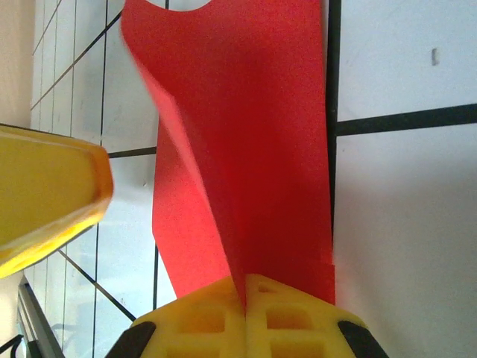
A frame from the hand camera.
### Tell me if the tool tip is pointed at the red paper sheet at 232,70 with no more than 0.03 m of miss.
1) No 2) Yes
1) No

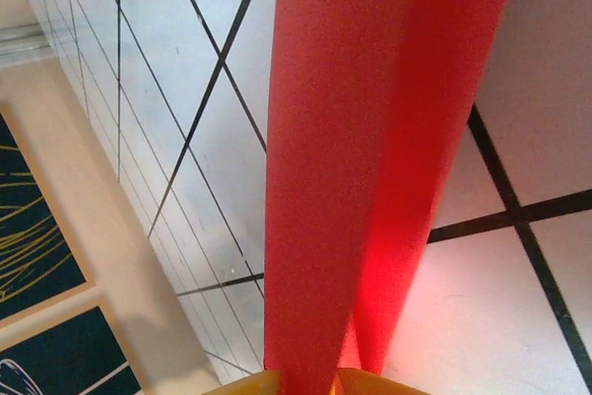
### Tell me if the tool tip is pointed at the red paper sheet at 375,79 with no more than 0.03 m of miss.
1) Yes 2) No
2) No

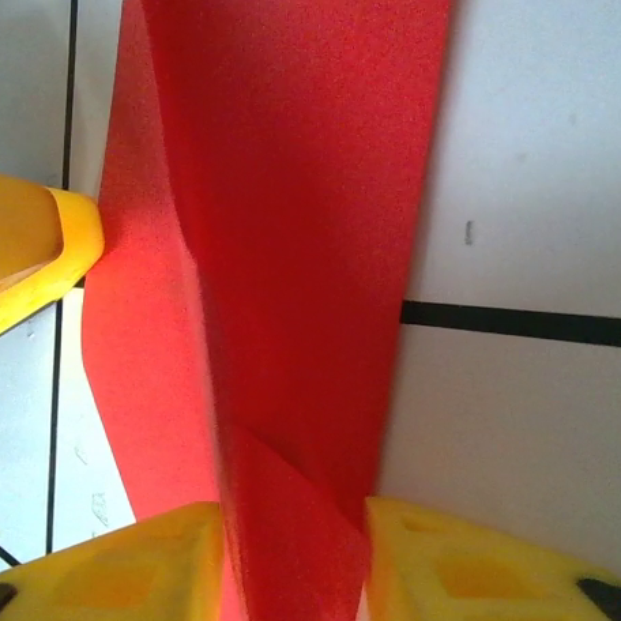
### Tell me if the tool tip is pointed at the red paper sheet at 298,102 with no more than 0.05 m of miss.
1) No 2) Yes
1) No

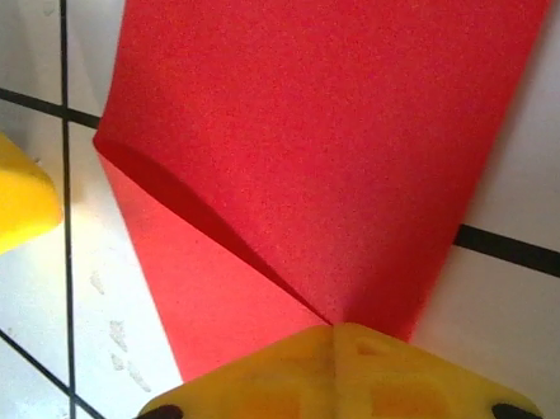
### Tell me if the tool tip is pointed at the red paper at 335,15 with no more than 0.03 m of miss.
1) No 2) Yes
1) No

